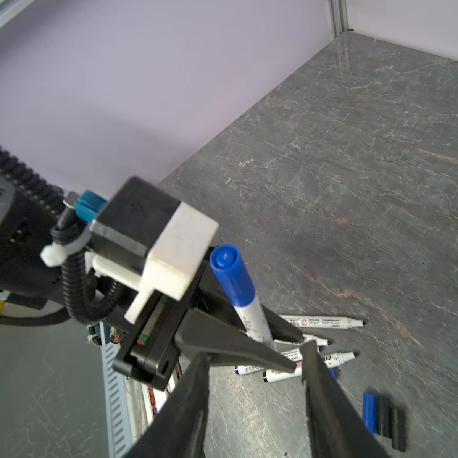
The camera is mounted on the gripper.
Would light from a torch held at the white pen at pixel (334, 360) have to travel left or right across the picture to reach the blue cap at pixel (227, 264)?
left
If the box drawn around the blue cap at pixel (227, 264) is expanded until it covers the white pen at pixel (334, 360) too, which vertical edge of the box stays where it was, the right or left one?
left
